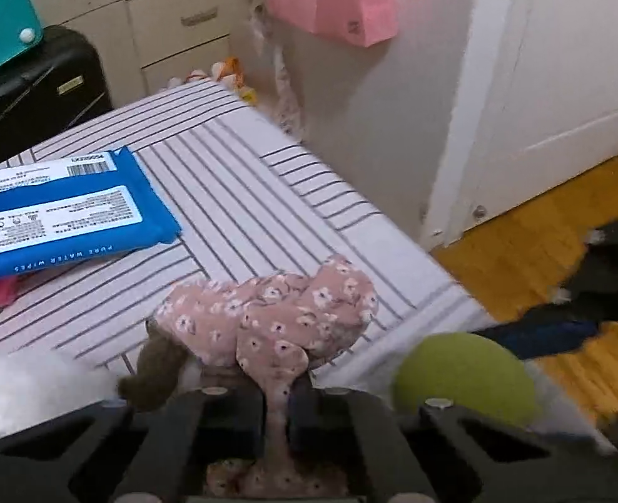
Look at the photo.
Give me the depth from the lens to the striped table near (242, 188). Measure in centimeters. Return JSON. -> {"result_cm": 27.2}
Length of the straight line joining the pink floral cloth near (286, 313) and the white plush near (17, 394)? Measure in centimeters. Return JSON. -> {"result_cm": 9.2}
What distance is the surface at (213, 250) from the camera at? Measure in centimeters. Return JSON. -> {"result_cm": 24.1}
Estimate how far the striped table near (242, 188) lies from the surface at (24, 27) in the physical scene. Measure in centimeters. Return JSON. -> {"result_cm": 65.9}
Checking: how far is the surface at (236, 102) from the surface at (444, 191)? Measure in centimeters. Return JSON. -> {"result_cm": 69.4}
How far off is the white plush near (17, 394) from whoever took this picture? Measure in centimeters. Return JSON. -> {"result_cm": 12.1}
